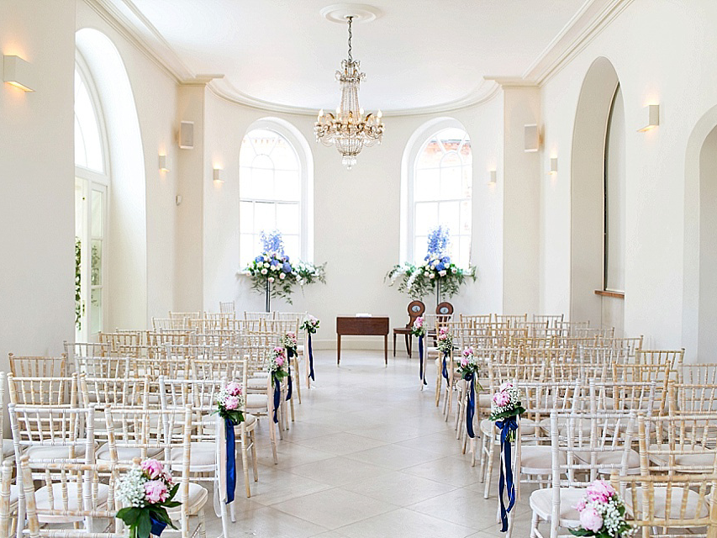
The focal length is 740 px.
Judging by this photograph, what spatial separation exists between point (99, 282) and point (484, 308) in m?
6.22

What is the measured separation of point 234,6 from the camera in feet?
25.5

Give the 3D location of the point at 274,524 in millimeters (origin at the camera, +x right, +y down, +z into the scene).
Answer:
(-509, 1550, 4462)

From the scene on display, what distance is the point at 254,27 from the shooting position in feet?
27.8

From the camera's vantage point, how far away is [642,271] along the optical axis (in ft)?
23.6

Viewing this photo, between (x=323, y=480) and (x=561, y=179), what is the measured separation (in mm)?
5841

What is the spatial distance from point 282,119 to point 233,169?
1495 mm

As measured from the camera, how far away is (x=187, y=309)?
10.9 m

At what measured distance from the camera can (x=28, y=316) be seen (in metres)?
5.90

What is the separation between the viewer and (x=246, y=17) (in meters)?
8.13

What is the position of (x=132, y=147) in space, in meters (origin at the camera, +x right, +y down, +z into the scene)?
(-2.75, -1.47, 8.95)

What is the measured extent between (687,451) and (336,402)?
530 centimetres

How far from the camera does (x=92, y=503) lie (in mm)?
2756

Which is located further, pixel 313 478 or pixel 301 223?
pixel 301 223

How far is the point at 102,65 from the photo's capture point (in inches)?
330

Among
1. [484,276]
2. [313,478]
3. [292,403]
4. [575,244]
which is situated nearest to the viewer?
[313,478]

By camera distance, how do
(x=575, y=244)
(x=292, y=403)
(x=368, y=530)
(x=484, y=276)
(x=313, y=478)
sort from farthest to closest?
1. (x=484, y=276)
2. (x=575, y=244)
3. (x=292, y=403)
4. (x=313, y=478)
5. (x=368, y=530)

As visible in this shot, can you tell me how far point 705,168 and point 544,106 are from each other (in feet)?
15.6

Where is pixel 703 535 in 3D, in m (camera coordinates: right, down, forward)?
(1.29, 0.99, 2.74)

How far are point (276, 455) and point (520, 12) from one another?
17.3ft

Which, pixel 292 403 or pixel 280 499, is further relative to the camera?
pixel 292 403

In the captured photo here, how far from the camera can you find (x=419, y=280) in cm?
1296

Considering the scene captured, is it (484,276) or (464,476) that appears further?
(484,276)
